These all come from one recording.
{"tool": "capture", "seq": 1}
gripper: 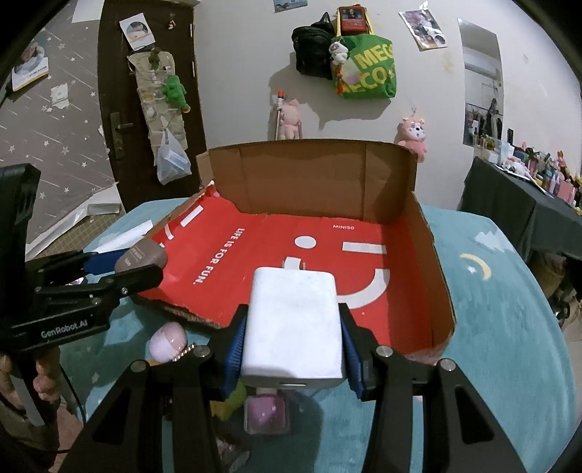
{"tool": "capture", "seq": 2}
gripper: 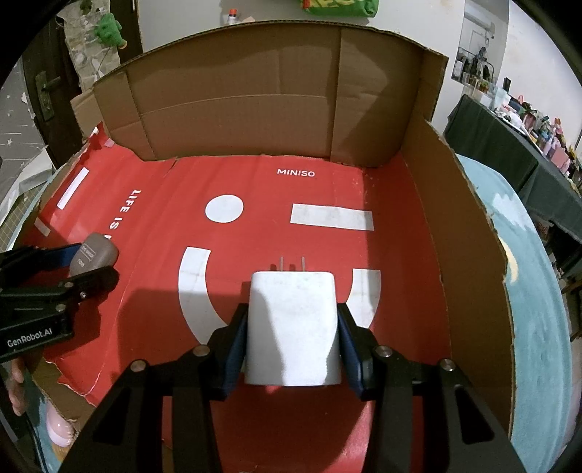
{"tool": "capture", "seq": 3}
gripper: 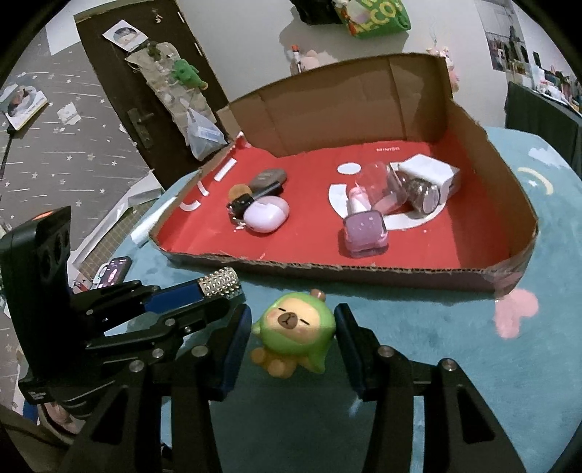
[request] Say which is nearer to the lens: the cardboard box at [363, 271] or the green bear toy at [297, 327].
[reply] the green bear toy
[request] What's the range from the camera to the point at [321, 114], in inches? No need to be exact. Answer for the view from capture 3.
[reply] 12 in
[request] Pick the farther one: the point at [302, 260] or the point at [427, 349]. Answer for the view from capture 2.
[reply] the point at [302, 260]
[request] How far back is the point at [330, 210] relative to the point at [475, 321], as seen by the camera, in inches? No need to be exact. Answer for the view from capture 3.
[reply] 5 in
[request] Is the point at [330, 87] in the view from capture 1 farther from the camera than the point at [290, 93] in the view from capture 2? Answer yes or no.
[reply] yes
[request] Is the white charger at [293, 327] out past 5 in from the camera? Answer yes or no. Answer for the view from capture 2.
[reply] no
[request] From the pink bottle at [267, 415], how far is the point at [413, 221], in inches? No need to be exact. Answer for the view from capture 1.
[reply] 11 in
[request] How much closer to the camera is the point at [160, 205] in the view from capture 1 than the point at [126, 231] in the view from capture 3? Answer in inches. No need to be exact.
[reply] 11 in
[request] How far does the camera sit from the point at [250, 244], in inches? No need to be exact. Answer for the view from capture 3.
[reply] 10 in
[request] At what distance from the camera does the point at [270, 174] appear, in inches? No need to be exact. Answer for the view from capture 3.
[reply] 12 in
